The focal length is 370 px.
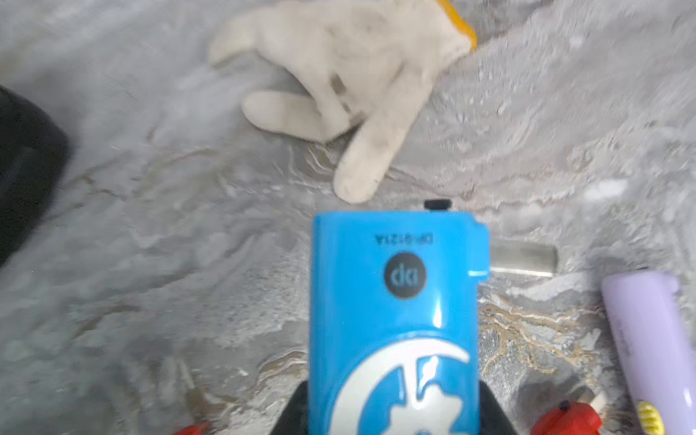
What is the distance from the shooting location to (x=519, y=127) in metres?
0.247

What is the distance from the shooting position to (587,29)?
0.256 metres

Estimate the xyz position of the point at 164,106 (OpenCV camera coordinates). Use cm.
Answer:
(-12.4, -7.3, 27.2)

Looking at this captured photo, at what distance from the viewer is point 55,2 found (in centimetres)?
29.5

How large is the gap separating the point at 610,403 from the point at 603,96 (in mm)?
194

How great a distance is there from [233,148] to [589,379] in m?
0.267

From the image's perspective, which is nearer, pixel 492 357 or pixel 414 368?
pixel 414 368

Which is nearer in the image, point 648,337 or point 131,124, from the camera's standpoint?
point 648,337

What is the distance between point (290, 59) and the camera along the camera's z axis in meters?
0.242

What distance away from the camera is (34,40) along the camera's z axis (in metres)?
0.291

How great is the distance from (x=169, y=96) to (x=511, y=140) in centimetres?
24.0

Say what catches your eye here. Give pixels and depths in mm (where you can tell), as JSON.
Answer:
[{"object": "plug", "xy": [523, 258]}, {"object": "blue flashlight", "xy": [394, 339], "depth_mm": 65}]

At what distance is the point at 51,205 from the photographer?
266mm

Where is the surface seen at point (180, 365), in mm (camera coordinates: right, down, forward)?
(-96, 81, 241)

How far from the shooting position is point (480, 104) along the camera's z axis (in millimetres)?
253

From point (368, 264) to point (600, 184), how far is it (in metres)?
0.241

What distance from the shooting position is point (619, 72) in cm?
24.7

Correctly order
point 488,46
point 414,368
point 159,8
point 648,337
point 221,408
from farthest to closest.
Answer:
point 159,8
point 488,46
point 221,408
point 648,337
point 414,368
